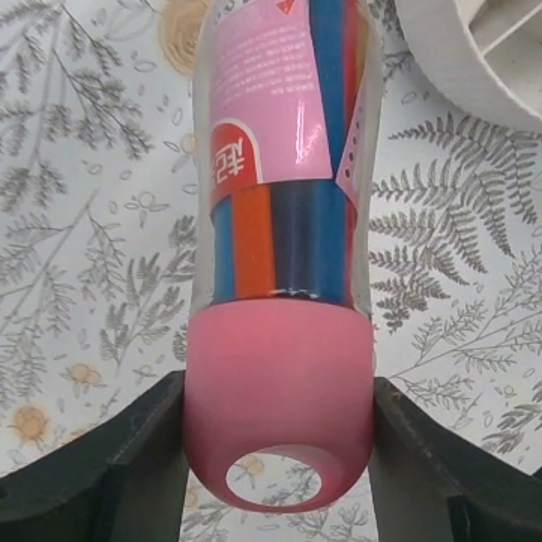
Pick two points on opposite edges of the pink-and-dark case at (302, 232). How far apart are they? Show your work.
Real span ≈ 3.9 cm
Edge pixels: (200, 229), (365, 234)
Span in pixels = √((365 − 200)² + (234 − 229)²) = 165 px
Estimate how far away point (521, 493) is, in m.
0.076
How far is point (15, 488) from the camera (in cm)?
7.6
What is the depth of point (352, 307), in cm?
12.8
